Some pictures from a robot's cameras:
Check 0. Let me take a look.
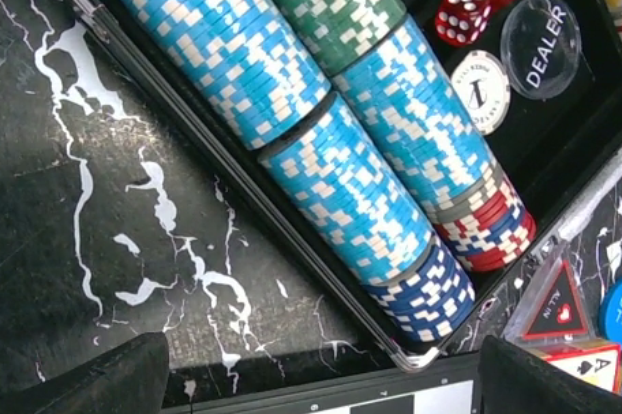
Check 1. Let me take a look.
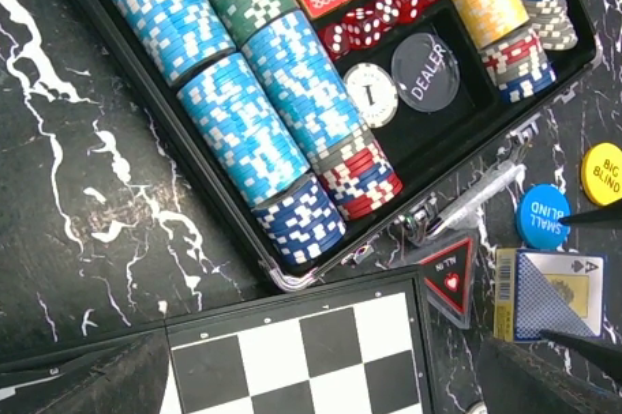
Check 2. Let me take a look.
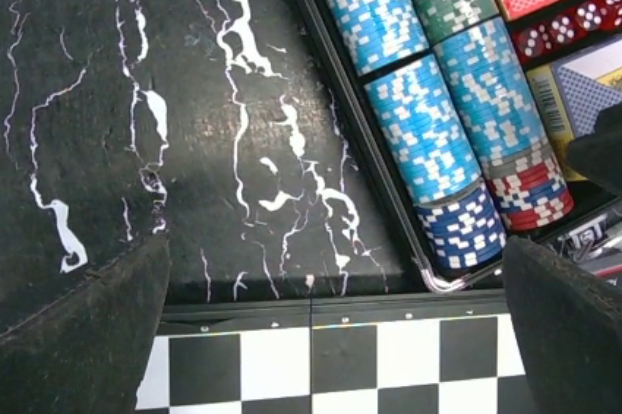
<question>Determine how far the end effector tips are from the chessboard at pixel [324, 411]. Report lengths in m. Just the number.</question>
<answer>0.185</answer>
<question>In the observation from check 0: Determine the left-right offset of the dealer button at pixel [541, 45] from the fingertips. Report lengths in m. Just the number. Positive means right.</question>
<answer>+0.107</answer>
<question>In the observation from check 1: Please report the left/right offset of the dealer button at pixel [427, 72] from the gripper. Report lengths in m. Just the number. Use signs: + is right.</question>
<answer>+0.065</answer>
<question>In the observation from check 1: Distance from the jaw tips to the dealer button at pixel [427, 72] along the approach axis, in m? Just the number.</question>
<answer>0.245</answer>
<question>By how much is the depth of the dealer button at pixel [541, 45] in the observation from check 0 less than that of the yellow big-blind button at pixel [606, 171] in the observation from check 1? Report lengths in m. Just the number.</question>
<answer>0.160</answer>
